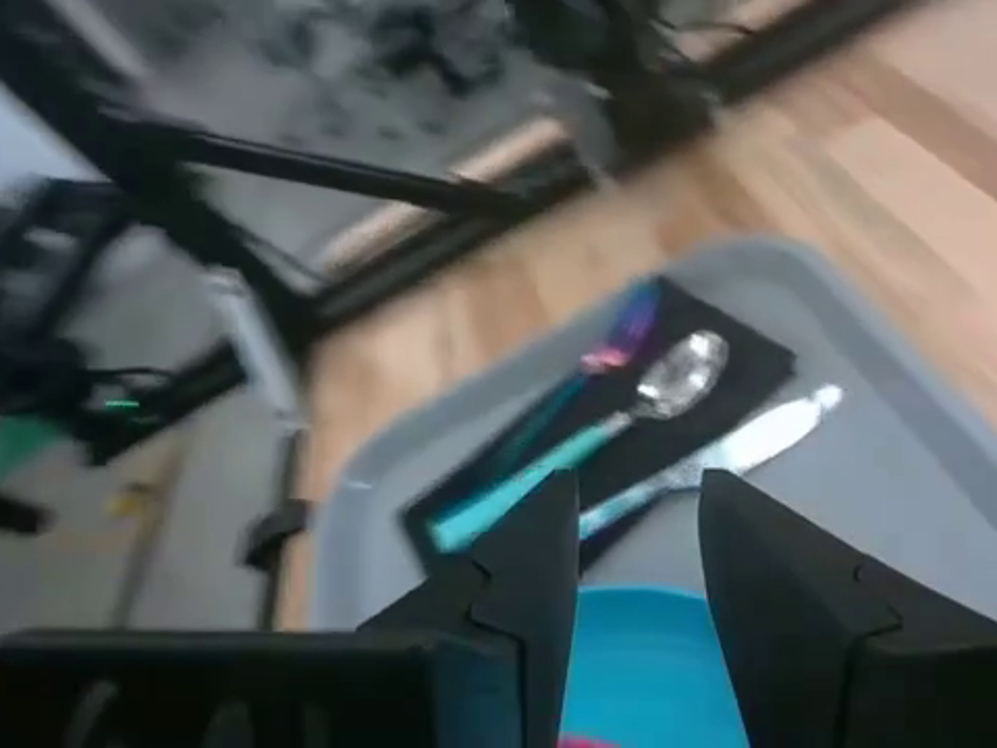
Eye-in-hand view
Prompt: Before grasping the spoon located at (661, 381), should you move the gripper right? (Y/N)
Response: Y.

Prompt: Which side would I find the knife located at (738, 453) on relative to my fingers, left or right?
Response: Right.

Prompt: How deep is the spoon located at (661, 381) relative to the fingertips, in the gripper's pointing direction?
Response: Around 0.268 meters.

